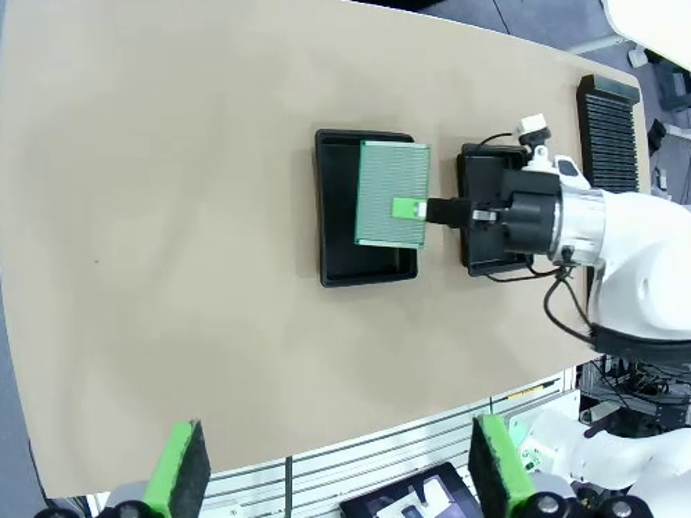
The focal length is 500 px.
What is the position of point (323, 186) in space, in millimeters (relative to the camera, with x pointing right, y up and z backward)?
(-26, 86, -585)

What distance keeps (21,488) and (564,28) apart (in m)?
2.945

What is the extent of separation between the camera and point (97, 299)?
49.5 centimetres

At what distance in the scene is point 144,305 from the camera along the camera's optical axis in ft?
1.705

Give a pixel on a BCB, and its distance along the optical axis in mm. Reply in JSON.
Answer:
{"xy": [391, 193], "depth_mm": 556}

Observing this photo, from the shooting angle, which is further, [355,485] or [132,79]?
[355,485]

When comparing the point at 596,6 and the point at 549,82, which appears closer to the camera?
the point at 549,82

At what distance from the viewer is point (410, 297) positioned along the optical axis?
2.238 ft

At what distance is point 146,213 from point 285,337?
8.77 inches

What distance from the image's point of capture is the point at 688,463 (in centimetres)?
71.1

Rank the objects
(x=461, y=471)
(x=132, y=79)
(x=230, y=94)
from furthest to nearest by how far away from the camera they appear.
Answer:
1. (x=461, y=471)
2. (x=230, y=94)
3. (x=132, y=79)

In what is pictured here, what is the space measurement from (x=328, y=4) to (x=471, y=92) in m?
0.255

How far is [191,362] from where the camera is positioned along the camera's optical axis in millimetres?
548

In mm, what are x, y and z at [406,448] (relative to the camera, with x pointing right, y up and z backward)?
(113, -346, -866)

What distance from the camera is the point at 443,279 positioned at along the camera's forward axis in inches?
27.84

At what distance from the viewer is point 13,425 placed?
1.153 metres

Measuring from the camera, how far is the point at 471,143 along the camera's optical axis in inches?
28.32

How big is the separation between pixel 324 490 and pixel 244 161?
0.569m
